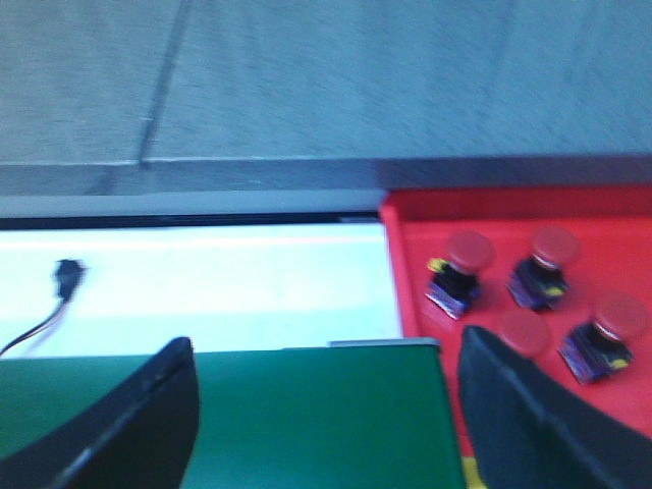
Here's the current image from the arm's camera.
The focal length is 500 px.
- if the hand moves 0.4m straight ahead, does it still fall short of the red tray seen at [408, 266]
Answer yes or no.
- No.
- What is the lateral distance, with direction, from the gripper tips to the red tray seen at [408, 266]?
- 0.073m right.
